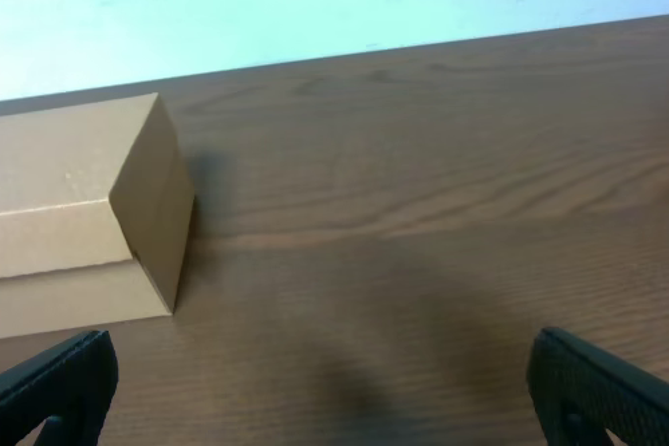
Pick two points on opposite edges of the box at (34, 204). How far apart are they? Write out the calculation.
True size ~ 15.6 cm
Opposite edges: (22, 114), (51, 329)
Size in pixels = sqrt((51 - 22)**2 + (329 - 114)**2) = 217 px
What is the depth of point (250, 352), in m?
0.268
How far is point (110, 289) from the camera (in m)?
0.271
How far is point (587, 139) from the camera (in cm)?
39.5
